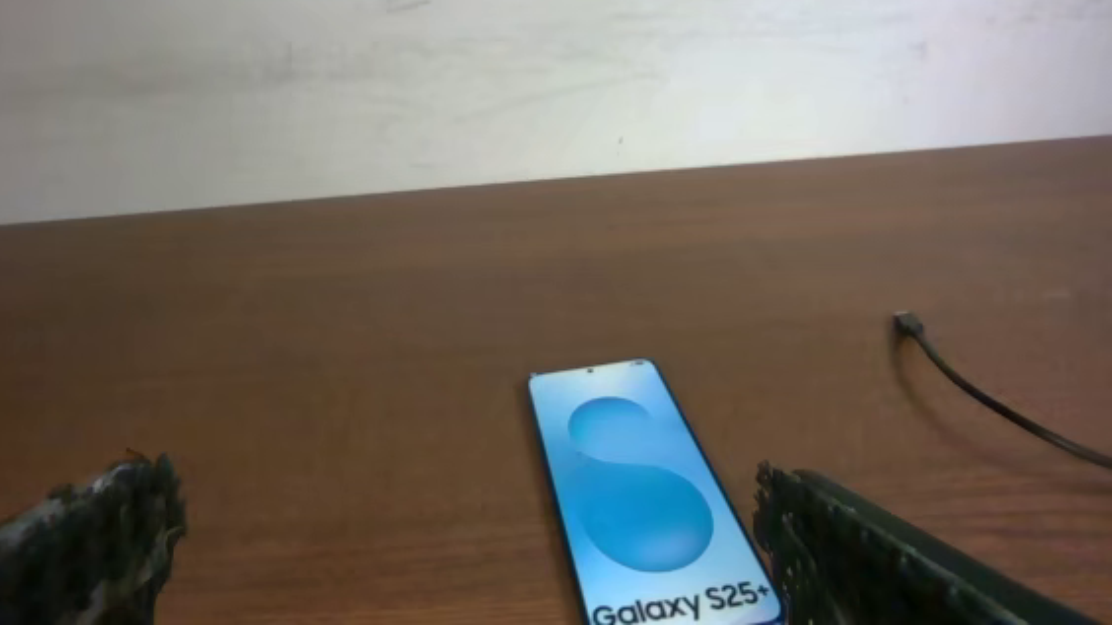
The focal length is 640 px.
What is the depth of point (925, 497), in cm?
28.4
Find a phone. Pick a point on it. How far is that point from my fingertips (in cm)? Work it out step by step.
Where the fingertips would meet: at (475, 498), depth: about 9.5 cm
Phone: at (667, 564), depth: about 25.8 cm
Forward = object depth - fingertip depth = 25.8 - 9.5 = 16.3 cm
Right of the fingertips: about 7.6 cm
Down from the fingertips: about 8.5 cm
Distance = sqrt(forward^2 + right^2 + down^2) = sqrt(16.3^2 + 7.6^2 + 8.5^2) = 19.9 cm
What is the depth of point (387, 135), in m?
0.596
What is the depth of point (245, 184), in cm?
61.8
